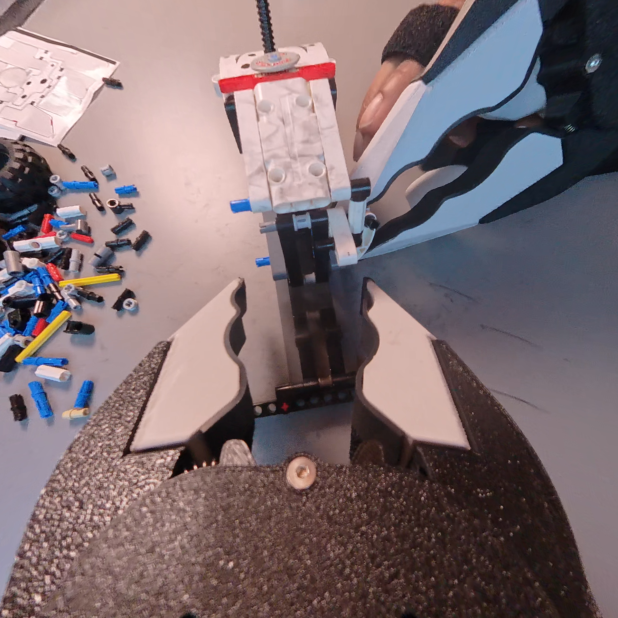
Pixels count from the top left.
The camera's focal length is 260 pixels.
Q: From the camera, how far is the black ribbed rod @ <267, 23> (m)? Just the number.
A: 0.105
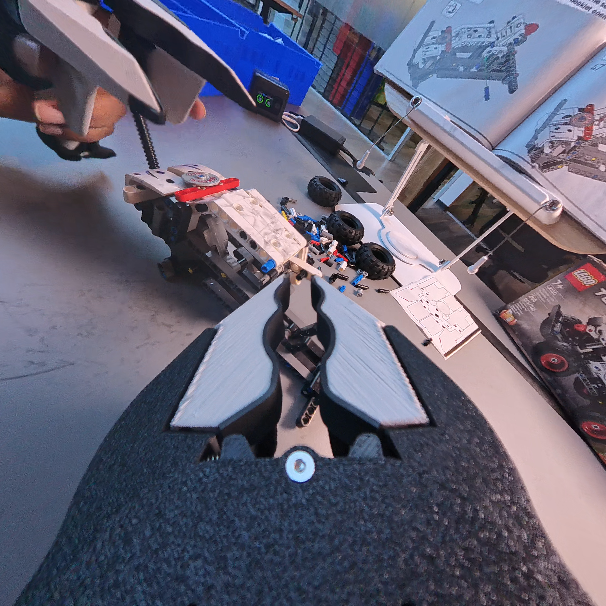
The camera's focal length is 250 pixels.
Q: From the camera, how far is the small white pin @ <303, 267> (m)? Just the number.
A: 0.183
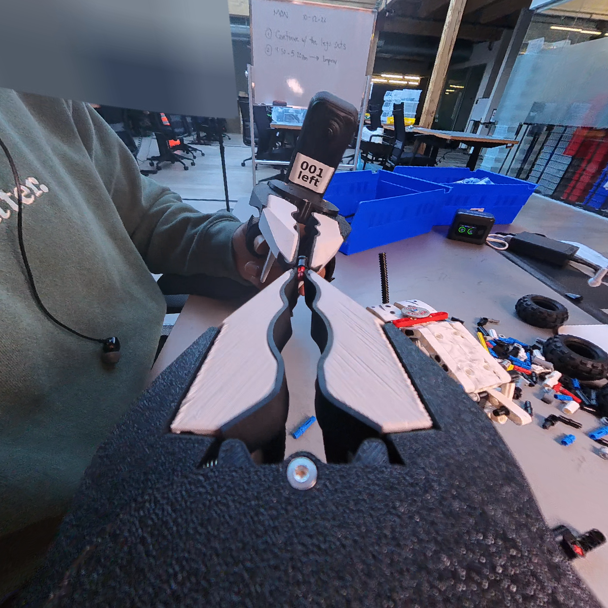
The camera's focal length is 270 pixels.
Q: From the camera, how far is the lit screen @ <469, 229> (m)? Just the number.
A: 0.574
